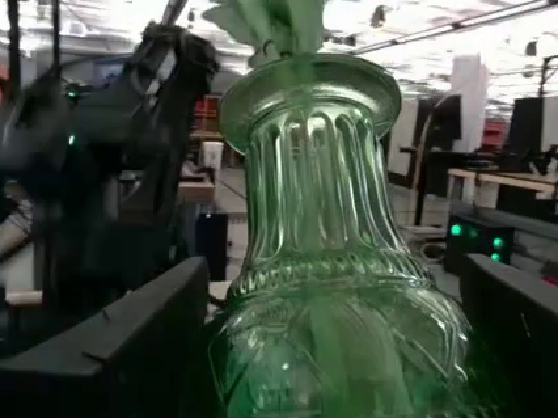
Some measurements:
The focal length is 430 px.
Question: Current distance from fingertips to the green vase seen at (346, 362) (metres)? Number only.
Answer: 0.038

